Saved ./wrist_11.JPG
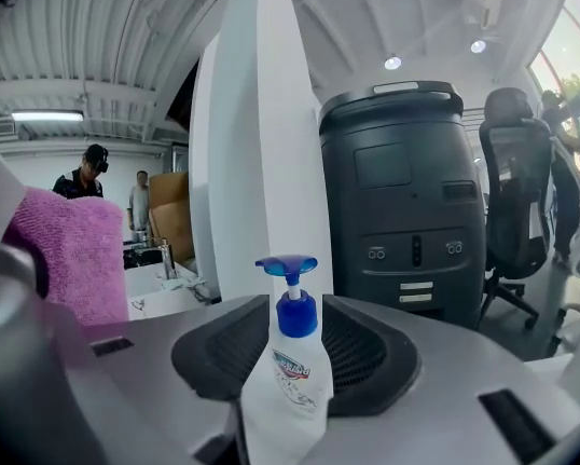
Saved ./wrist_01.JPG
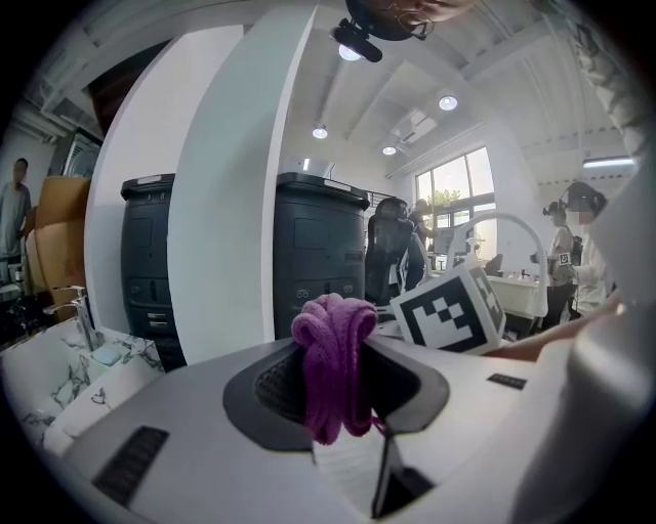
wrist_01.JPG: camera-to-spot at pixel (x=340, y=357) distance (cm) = 8
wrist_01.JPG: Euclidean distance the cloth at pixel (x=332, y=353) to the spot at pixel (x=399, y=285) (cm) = 126
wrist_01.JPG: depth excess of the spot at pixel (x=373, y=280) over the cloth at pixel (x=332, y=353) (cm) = 108
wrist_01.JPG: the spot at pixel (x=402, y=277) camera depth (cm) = 121
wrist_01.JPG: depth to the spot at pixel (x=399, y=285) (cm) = 120
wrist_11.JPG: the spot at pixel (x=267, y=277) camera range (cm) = 29
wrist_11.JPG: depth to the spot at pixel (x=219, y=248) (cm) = 38
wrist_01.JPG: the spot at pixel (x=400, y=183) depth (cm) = 558
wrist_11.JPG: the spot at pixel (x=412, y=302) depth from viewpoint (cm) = 40
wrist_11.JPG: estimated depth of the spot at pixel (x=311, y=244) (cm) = 37
